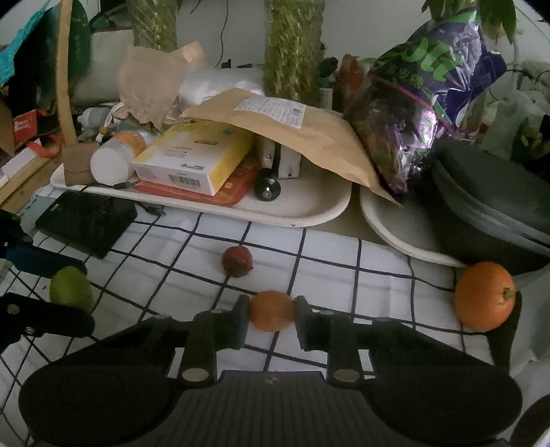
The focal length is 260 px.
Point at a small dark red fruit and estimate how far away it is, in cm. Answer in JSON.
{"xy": [235, 258], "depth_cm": 17.6}
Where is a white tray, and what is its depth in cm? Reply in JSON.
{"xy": [312, 199], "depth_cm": 23.2}
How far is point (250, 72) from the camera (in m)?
0.319
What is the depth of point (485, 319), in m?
0.122
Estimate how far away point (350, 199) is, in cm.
23.3
